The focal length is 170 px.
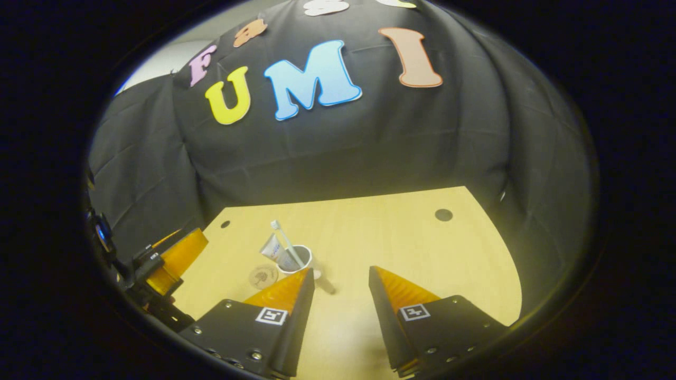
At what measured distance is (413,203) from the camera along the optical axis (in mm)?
516

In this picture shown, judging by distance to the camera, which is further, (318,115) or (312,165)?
(312,165)

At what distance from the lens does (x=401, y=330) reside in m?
0.05

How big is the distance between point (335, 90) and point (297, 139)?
0.25m

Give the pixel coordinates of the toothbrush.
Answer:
(284, 240)

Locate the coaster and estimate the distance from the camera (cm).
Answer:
(263, 275), 36.3 cm

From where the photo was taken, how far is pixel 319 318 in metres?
0.27

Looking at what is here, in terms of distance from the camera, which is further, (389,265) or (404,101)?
(404,101)

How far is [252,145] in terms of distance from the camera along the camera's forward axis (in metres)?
0.68

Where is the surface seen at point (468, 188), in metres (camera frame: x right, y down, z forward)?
(0.529, -0.081, 0.537)

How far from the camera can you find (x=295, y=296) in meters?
0.09

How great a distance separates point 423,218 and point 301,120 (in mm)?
554

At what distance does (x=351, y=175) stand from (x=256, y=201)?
538 millimetres

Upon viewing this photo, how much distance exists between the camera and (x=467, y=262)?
0.944 feet

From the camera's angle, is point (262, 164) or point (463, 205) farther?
point (262, 164)

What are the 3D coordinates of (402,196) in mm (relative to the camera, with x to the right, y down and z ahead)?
(235, -40, 564)

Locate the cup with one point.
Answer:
(298, 261)

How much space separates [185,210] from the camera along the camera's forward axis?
0.92 metres

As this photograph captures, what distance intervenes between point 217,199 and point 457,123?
1.29 meters

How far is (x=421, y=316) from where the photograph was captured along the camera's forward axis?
0.06 m
